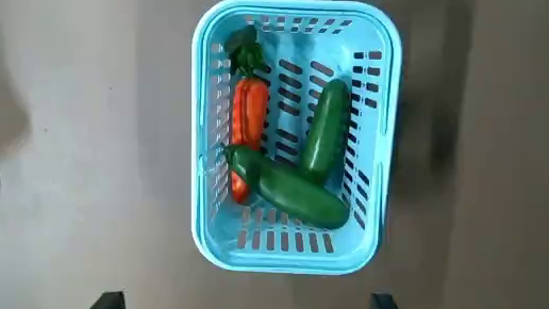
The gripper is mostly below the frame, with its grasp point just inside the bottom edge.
(1) State whether the light-blue lattice basket located at column 286, row 251 appears left or right of the gripper.
Solution: Right
(2) How far to go forward till I'm level with the light-blue lattice basket located at column 286, row 251, in mm? No need to be exact.
Solution: 292 millimeters
